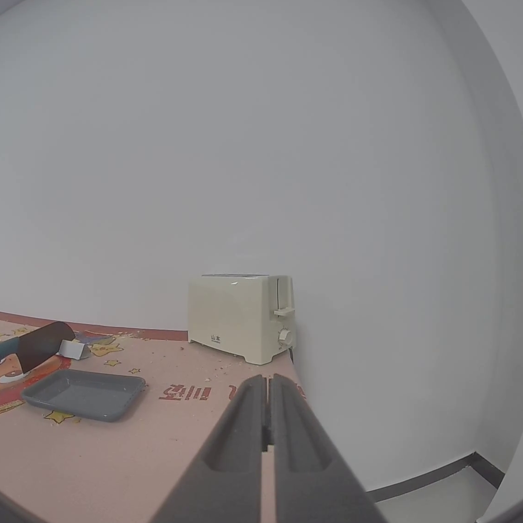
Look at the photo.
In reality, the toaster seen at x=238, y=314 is 153 millimetres wide.
